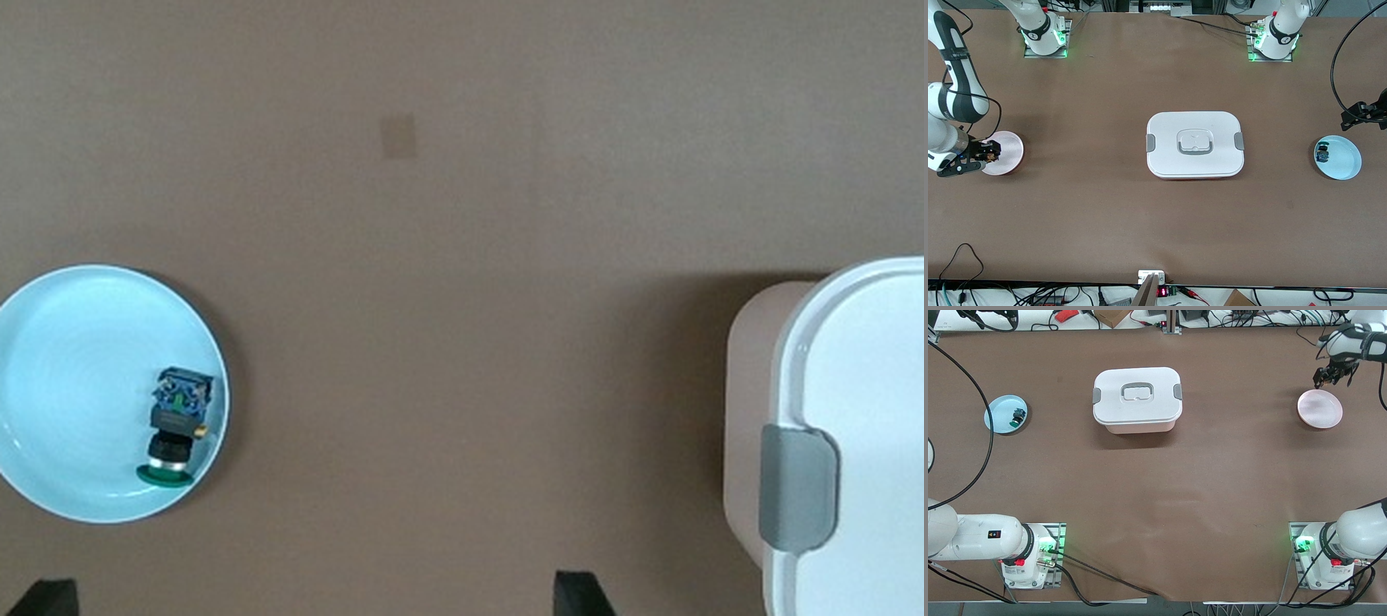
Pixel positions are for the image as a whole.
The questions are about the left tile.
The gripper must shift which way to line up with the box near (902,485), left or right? right
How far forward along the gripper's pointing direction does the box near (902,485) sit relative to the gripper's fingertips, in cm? 24.1
